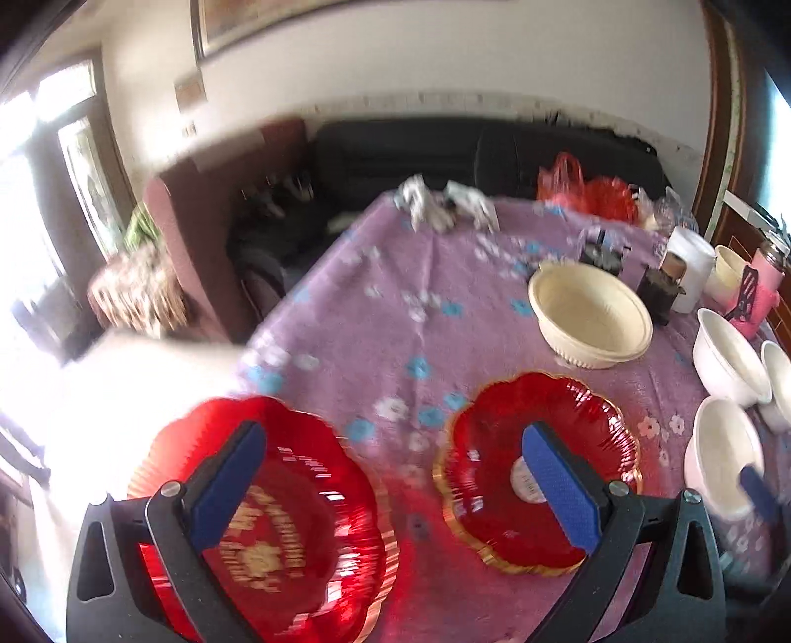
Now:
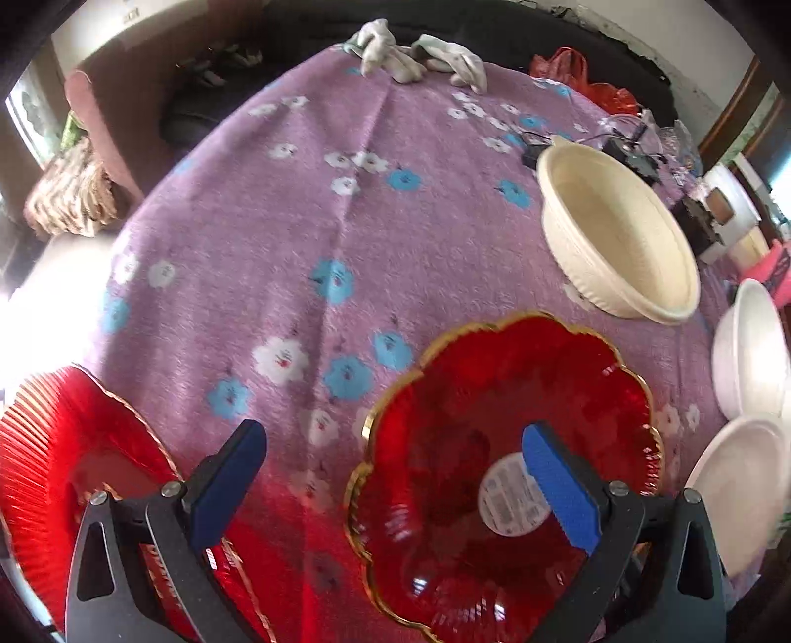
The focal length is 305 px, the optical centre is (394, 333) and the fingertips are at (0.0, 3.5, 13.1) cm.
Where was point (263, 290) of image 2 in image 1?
[377, 372]
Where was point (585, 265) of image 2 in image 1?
[562, 343]
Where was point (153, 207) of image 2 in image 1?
[291, 321]
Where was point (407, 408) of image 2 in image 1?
[465, 425]
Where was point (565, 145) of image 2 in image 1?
[547, 268]
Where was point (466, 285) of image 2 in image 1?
[494, 364]
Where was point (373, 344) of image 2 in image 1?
[445, 398]
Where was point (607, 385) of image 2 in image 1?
[586, 406]
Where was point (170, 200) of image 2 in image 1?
[303, 317]
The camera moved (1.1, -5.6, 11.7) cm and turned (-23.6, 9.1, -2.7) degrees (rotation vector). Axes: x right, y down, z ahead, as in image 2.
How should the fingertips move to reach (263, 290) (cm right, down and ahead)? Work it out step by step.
Same point in image 1: (377, 372)
Lens distortion: too large to triangulate
Depth by eye ≈ 14.9 cm
Right of the camera ≈ -6.9 cm
Down from the camera ≈ -2.3 cm
From the fingertips = (right, down, depth) - fingertips = (-6.9, -2.3, 14.9) - (0.0, 3.5, 13.1) = (-6.9, -5.8, 1.8) cm
Between the fingers? no
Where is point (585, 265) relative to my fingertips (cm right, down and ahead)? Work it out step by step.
Same point in image 1: (562, 343)
Lens distortion: large, but it has little effect on this depth
Corrected for the turn = (562, 343) rotated by (23.6, -9.1, 2.7) degrees = (514, 223)
Disparity in x = 514 - 585 = -71 px
Pixels from centre = 514 - 394 = 120 px
Depth = (focal length · move right - pixels from centre · move ahead) / disparity = (305 · 1.1 - 120 · 11.7) / (-71) = (335.5 - 1404) / (-71) = -1068.5 / (-71) = 15.0 cm
Right of the camera ≈ 11.2 cm
Down from the camera ≈ -3.9 cm
From the fingertips = (right, down, depth) - fingertips = (11.2, -3.9, 15.0) - (0.0, 3.5, 13.1) = (11.2, -7.4, 1.9) cm
Between the fingers? no
